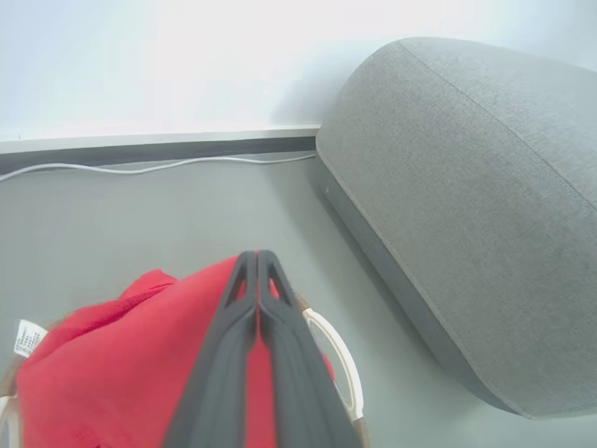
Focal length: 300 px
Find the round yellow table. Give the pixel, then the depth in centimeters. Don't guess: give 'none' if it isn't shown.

none

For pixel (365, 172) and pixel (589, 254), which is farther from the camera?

Pixel (365, 172)

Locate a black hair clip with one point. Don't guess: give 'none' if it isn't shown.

none

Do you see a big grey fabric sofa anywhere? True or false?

True

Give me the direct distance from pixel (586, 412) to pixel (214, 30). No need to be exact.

Approx. 72 cm

